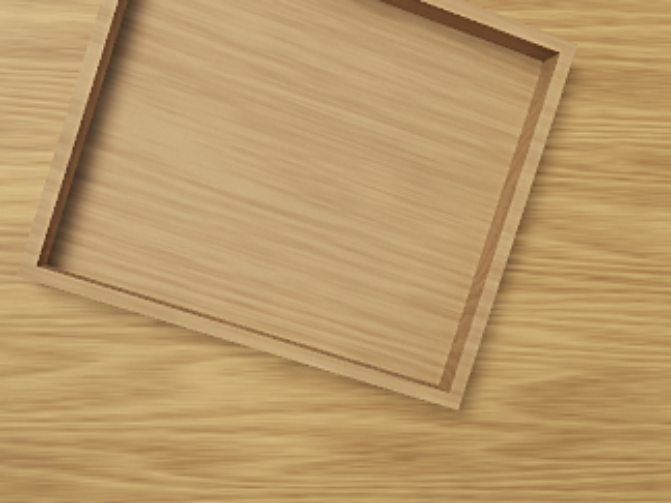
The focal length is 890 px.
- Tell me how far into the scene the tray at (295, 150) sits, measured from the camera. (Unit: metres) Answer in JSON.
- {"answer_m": 0.305}
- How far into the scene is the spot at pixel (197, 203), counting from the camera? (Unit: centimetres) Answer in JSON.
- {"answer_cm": 30.1}
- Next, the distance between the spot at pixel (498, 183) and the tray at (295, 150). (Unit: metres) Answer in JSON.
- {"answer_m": 0.072}
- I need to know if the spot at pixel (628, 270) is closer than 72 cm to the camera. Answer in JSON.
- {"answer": true}
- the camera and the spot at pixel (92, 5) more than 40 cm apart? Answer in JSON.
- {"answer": false}
